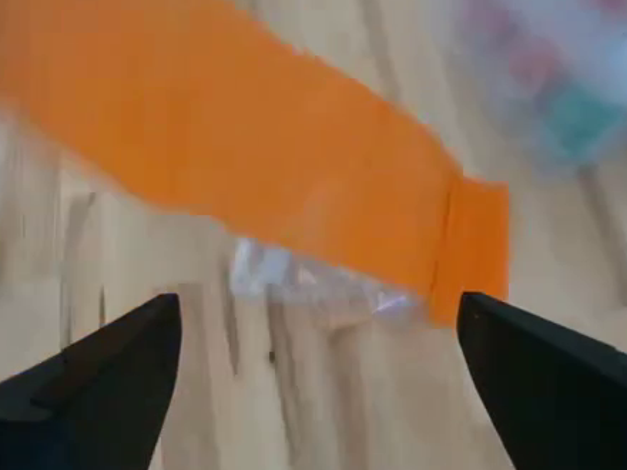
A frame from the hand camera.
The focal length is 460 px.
Operator: Estimate depth: point (203, 435). No need to be exact. Don't use digits.
Robot: three hundred thirty millimetres
Operator: closer one? point (324, 409) / point (413, 90)
Robot: point (324, 409)
Operator: Depth to point (510, 230), please. No need to be exact. Don't use digits.
Robot: three hundred forty-three millimetres
Operator: I want to know how far point (436, 456) is from the camera. No need to be exact. Don't use digits.
Robot: three hundred four millimetres
Operator: Depth reading at point (566, 218)? No need to be exact. Don't use digits.
Robot: three hundred thirty-nine millimetres
Operator: How far away from the viewer does point (416, 332) sit? No need to be exact. Don't use digits.
Robot: three hundred thirty-one millimetres
